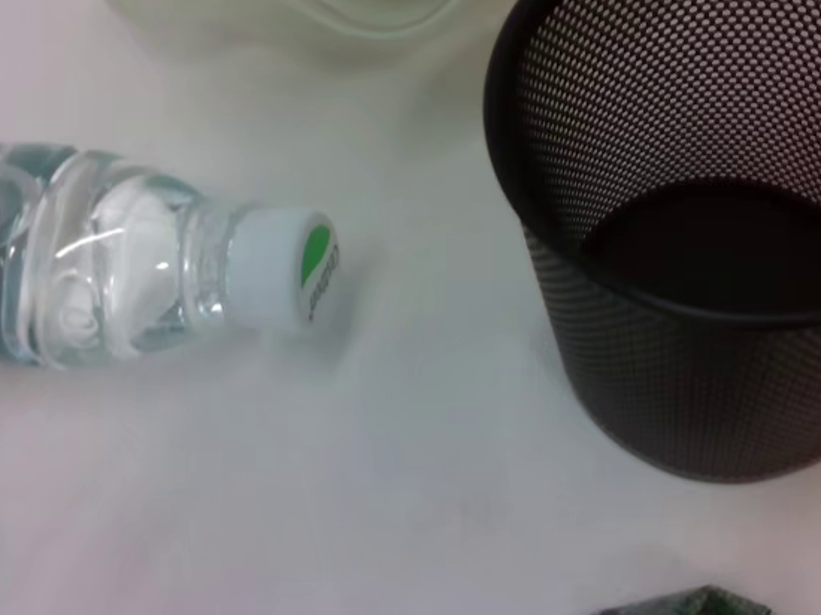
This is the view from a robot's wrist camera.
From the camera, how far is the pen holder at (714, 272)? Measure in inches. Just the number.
9.3
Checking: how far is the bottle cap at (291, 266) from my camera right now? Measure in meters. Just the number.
0.219
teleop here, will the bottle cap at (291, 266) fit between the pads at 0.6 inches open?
No.
